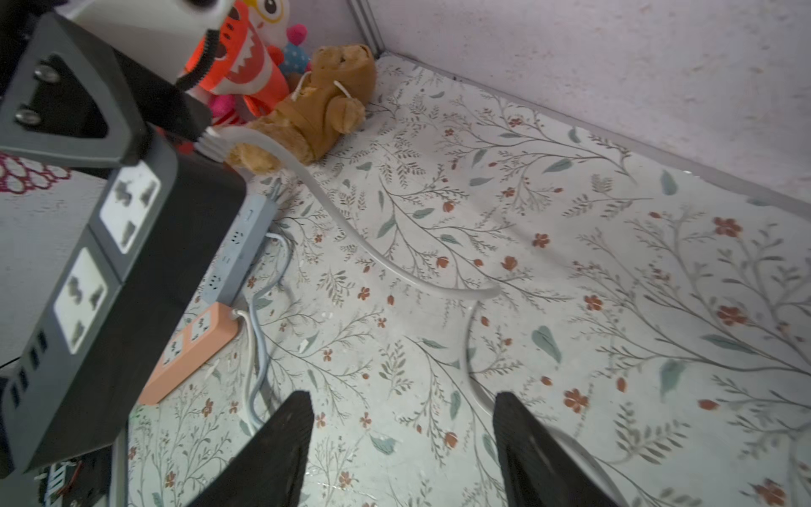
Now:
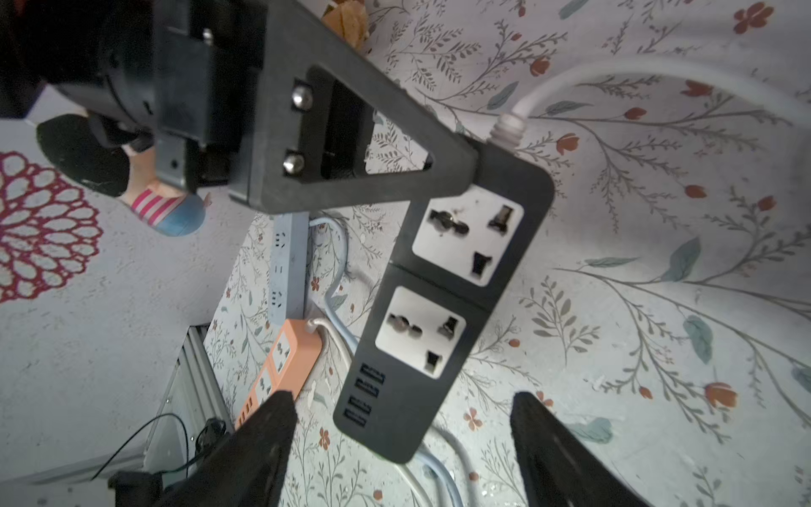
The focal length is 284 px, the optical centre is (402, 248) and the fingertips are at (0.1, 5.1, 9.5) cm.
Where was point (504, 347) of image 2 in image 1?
[358, 376]
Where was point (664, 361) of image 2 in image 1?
[434, 413]
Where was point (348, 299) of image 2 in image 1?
[271, 305]
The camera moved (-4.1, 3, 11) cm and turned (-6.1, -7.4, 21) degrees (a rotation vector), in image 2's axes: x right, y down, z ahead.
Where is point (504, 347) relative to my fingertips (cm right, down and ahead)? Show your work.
In image 1: (358, 376)
Lens distortion: small
With the camera's turn undone = (358, 376) rotated by (6.1, 7.4, -21) degrees = (436, 342)
Disparity in x = 436 - 504 = -68 px
Pixels from centre = 436 - 402 = 34 px
Depth = (focal length * move right - pixels from centre * move ahead) / disparity = (284 * (-4.1) - 34 * 11) / (-68) = (-1164.4 - 374) / (-68) = -1538.4 / (-68) = 22.6 cm
Right of the camera ≈ 8.1 cm
Down from the camera ≈ 7.3 cm
From the fingertips = (right, down, depth) - fingertips = (8.1, 7.3, 22.6) - (0.1, 5.1, 9.5) = (8.0, 2.2, 13.1) cm
Between the fingers? no
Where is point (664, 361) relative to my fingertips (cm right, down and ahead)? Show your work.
In image 1: (434, 413)
Lens distortion: small
With the camera's turn undone = (434, 413) rotated by (6.1, 7.4, -21) degrees = (520, 352)
Disparity in x = 520 - 664 = -144 px
Pixels from centre = 520 - 402 = 118 px
Depth = (focal length * move right - pixels from centre * move ahead) / disparity = (284 * (-4.1) - 118 * 11) / (-144) = (-1164.4 - 1298) / (-144) = -2462.4 / (-144) = 17.1 cm
Right of the camera ≈ 15.8 cm
Down from the camera ≈ 6.4 cm
From the fingertips = (right, down, depth) - fingertips = (15.8, 6.4, 17.1) - (0.1, 5.1, 9.5) = (15.7, 1.3, 7.6) cm
Between the fingers? no
